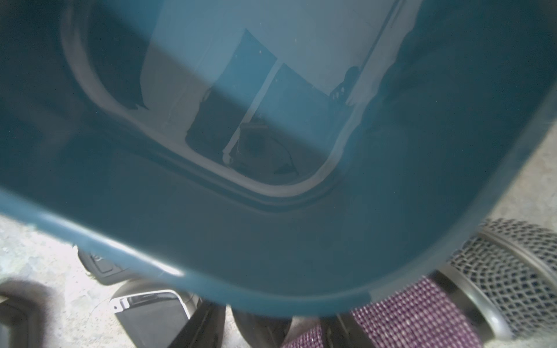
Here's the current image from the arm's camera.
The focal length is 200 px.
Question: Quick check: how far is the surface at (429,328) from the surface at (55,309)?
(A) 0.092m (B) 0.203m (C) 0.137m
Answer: B

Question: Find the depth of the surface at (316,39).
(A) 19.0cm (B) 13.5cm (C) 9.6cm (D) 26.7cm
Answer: C

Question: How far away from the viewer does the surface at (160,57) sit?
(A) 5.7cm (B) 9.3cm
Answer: B

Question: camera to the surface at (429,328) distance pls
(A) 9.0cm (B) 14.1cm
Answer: A

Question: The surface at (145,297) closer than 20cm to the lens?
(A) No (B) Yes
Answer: B

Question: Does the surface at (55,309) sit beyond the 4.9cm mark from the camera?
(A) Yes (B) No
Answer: A

